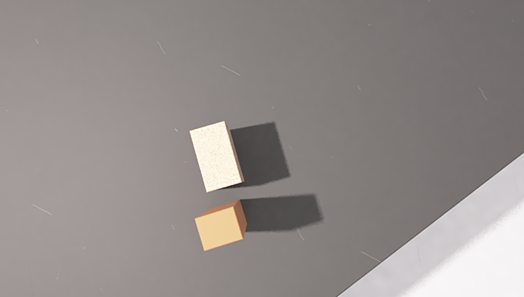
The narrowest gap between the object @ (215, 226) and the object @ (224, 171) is 2.0 centimetres.
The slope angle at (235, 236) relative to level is 0°.
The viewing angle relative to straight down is 4°.
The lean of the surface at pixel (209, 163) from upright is 90°.
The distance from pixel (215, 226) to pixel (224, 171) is 7.5 centimetres.
